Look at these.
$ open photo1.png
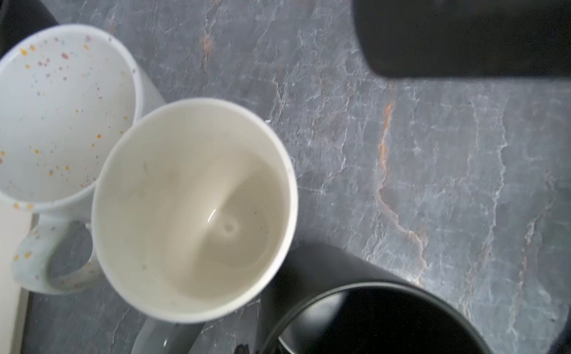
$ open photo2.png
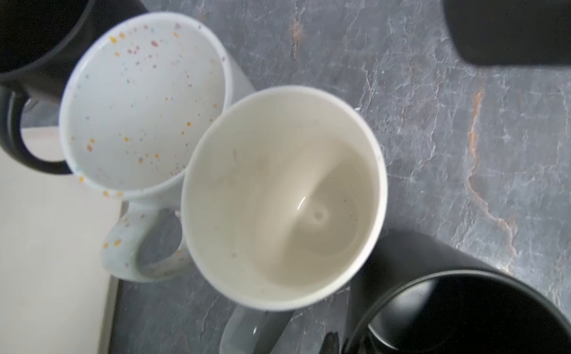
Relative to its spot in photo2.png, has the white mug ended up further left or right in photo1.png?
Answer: left
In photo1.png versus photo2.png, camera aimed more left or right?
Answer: right
